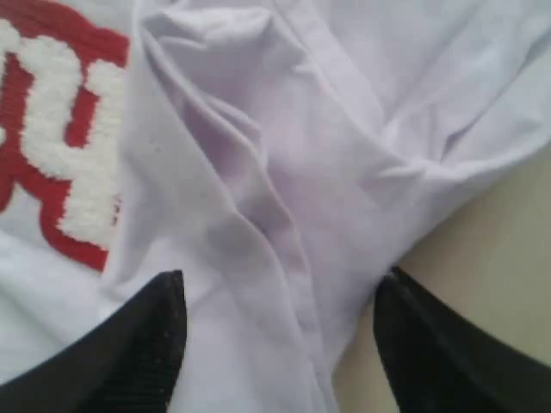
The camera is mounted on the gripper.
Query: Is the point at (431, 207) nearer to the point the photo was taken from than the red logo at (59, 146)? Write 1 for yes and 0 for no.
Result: 1
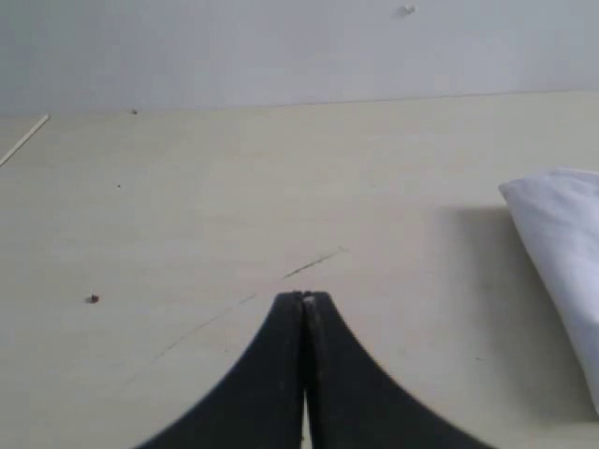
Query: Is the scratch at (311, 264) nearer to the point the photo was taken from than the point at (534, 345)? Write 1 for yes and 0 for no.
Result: 0
